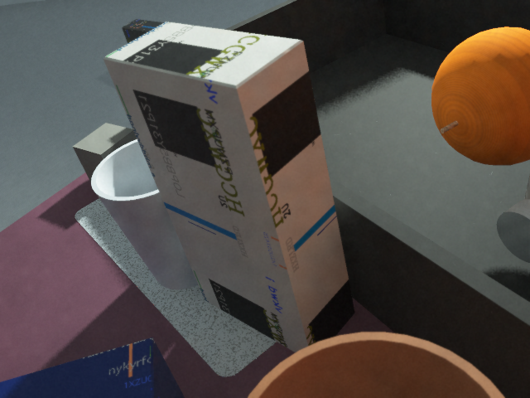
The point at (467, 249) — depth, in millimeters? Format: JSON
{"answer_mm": 333}
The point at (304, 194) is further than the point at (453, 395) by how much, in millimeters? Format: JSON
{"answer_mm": 84}
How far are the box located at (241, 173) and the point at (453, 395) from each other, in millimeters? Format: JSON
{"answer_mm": 115}
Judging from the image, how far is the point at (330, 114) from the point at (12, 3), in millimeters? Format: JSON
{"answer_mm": 3708}
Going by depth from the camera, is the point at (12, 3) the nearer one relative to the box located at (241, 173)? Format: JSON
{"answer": false}
